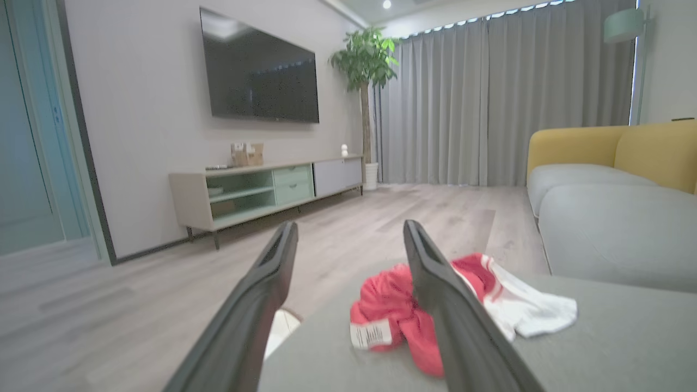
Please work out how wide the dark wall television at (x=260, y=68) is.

0.72 m

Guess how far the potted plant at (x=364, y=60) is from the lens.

3.02 m

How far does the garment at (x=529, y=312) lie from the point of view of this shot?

0.34 m

